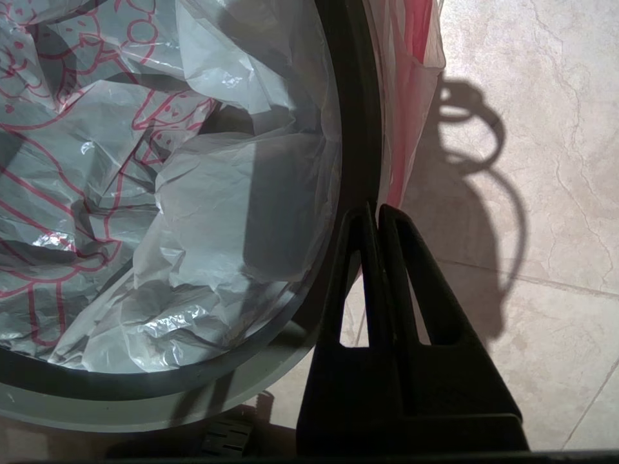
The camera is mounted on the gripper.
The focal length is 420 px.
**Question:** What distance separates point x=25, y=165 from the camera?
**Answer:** Approximately 238 mm.

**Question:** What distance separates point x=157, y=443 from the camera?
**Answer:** Approximately 641 mm.

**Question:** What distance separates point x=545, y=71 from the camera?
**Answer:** Approximately 328 mm.

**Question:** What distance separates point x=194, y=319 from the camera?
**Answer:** Approximately 176 mm.

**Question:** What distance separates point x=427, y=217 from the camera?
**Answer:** Approximately 410 mm.

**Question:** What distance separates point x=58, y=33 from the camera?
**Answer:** Approximately 239 mm.

